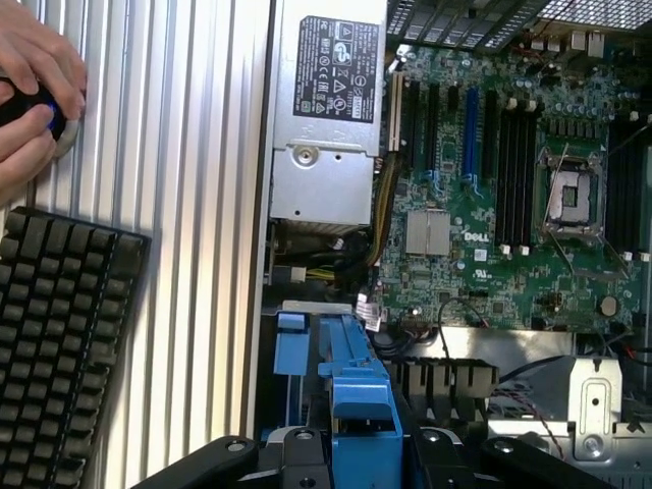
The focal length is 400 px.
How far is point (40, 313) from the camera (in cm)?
35.0
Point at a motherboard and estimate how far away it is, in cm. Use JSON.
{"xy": [520, 213], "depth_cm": 40.8}
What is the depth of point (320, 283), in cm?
32.3
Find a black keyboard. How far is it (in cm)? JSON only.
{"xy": [71, 272], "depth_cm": 35.3}
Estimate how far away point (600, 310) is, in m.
0.416
